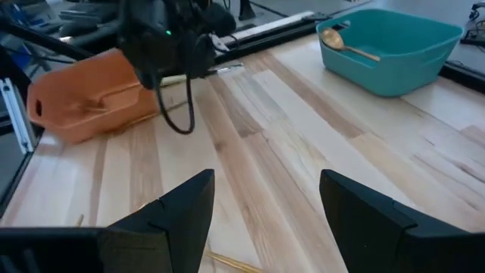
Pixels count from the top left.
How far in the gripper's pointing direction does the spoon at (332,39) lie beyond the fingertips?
Something like 41.0cm.

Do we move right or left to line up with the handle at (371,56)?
My answer: right.

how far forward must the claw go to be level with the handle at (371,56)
Around 37.5cm to go.

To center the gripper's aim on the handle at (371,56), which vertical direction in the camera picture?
Shift up, then it points at the handle at (371,56).

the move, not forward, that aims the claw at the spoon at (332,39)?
It needs 15.2cm right and 6.6cm up.

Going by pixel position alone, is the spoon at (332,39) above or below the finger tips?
In the picture, the spoon at (332,39) is above the finger tips.

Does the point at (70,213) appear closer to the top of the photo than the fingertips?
No.

